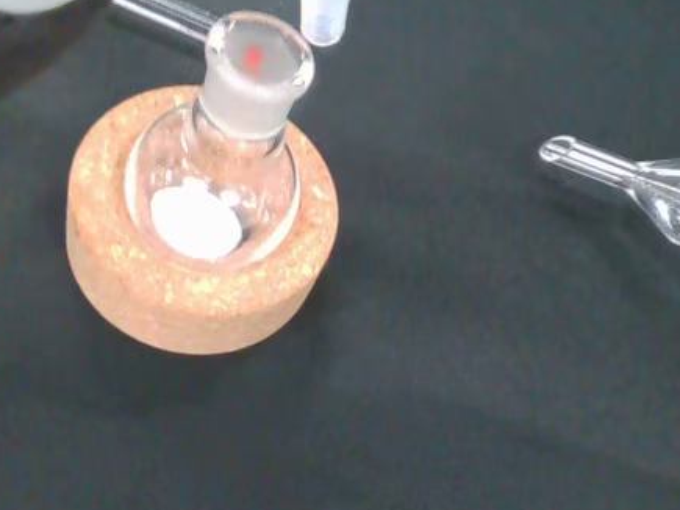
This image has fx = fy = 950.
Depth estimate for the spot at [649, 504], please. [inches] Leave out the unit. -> 12.3
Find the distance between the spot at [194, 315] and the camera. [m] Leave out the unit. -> 0.268
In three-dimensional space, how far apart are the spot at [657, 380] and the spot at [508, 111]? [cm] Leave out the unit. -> 11.8
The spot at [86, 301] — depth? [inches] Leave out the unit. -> 11.4
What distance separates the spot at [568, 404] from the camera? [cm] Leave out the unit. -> 32.1
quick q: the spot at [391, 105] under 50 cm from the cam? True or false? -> True.
